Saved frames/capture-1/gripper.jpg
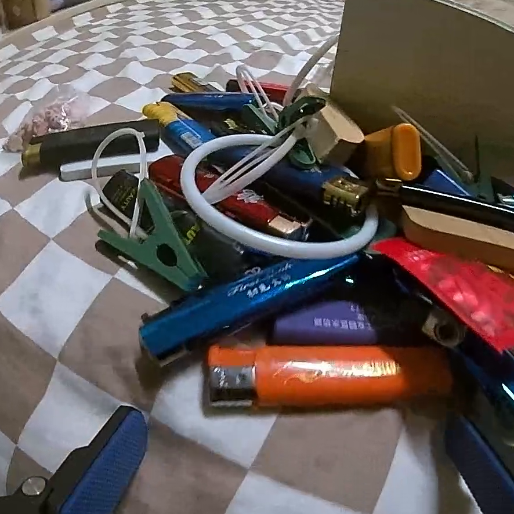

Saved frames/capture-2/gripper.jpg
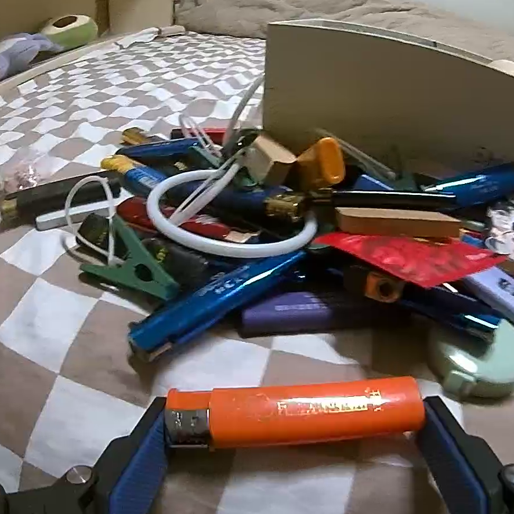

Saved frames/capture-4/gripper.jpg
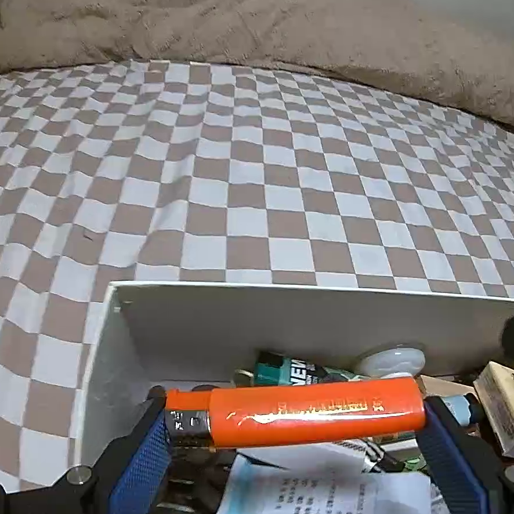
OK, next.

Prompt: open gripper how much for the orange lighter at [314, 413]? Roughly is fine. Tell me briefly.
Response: Best guess: 2cm.

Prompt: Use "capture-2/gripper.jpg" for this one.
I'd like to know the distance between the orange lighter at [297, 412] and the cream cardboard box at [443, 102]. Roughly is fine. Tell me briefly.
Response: roughly 21cm

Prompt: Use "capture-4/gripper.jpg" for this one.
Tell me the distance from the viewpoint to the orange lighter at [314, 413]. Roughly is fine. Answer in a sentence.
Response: I'd say 10cm.

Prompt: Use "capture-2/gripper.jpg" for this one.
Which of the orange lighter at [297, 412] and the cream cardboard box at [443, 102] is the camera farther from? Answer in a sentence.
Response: The cream cardboard box lies farther out.

